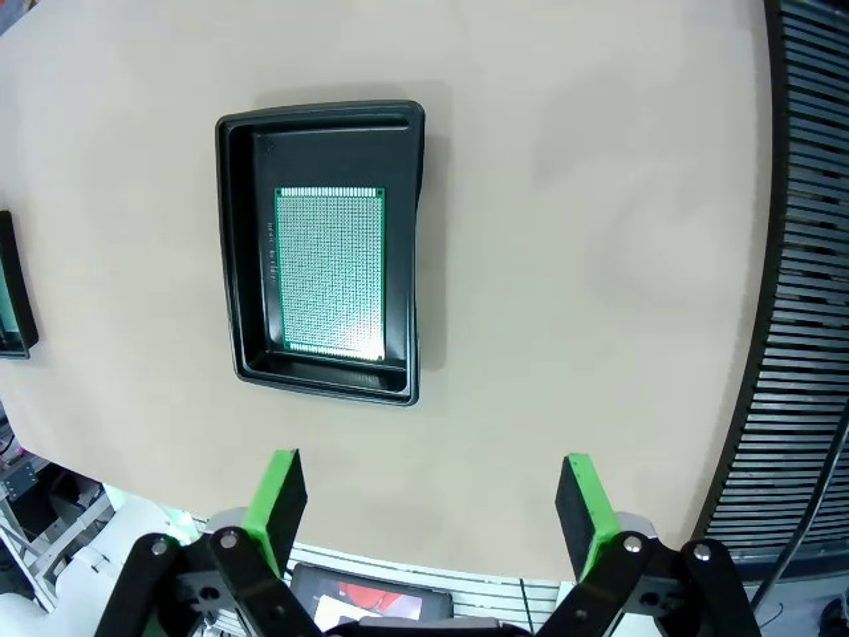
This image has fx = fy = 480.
**Find the distance between the black ribbed rack and the camera.**
Approximately 220 millimetres.

**Before I go further, how long is the pale green BCB?**
Roughly 121 millimetres at its longest.

**From this vantage point, how far off is the pale green BCB?**
Approximately 320 millimetres.

